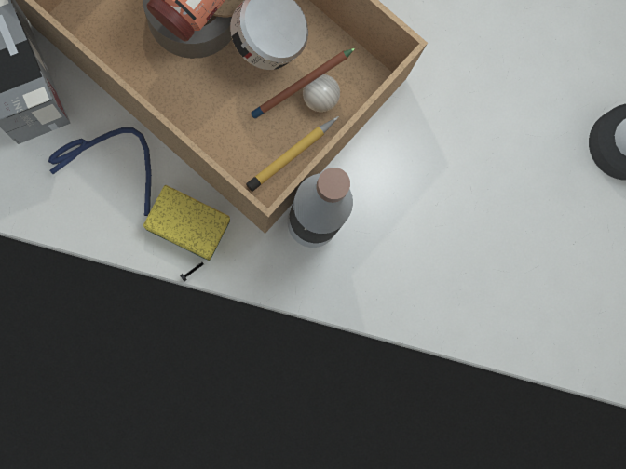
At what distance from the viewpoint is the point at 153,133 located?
98.3 centimetres

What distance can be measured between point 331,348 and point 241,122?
2.447ft

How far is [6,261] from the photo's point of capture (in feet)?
5.264

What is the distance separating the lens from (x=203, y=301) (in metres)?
1.626

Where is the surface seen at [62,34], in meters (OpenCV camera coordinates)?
(-0.267, -0.213, 0.875)

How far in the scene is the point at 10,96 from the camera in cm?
88.0

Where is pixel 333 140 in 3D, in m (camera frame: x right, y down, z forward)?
(0.022, -0.100, 0.879)

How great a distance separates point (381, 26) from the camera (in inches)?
36.90

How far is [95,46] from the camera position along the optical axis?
99.1 cm

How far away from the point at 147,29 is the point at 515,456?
1111mm

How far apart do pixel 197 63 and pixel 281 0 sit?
0.462ft

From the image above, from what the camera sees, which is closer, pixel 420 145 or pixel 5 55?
pixel 5 55

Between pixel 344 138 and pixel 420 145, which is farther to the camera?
pixel 420 145

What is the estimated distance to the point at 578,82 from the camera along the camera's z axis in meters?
1.041

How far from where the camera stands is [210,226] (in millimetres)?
950

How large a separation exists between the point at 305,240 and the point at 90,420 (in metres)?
0.837

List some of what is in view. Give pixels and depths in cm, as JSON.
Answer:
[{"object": "bottle", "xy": [320, 207], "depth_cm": 80.7}, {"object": "ball", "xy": [321, 93], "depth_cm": 96.2}, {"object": "can", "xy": [269, 32], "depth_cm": 91.1}]
